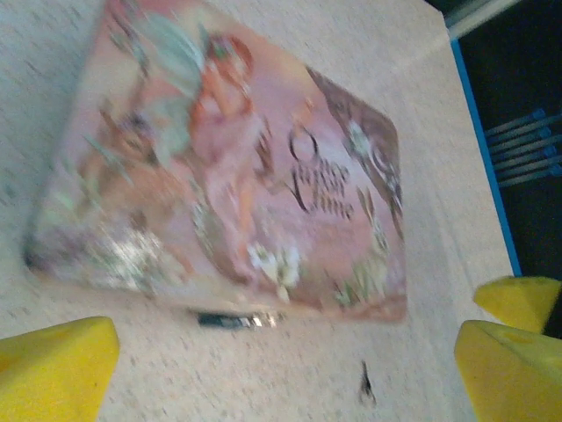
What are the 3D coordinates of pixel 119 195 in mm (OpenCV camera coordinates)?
(-72, -7, 151)

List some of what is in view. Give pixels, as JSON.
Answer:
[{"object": "padlock", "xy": [233, 318]}]

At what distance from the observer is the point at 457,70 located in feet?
2.30

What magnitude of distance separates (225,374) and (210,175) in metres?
0.15

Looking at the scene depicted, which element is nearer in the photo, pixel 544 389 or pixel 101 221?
pixel 544 389

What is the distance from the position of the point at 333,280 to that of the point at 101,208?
141 mm

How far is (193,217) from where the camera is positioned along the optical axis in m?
0.17

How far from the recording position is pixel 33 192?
8.04 inches

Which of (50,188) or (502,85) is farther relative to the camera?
(502,85)

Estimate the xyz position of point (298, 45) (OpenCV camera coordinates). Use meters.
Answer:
(0.020, -0.190, 0.392)

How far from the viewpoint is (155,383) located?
0.22 meters

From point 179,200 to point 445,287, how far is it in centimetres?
41.4

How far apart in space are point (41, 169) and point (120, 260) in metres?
0.11

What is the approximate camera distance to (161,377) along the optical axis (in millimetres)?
223

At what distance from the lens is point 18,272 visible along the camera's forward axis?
0.19 metres

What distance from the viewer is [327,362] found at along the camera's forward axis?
309 millimetres

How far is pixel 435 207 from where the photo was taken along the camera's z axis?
1.627 ft

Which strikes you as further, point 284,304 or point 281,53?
point 281,53
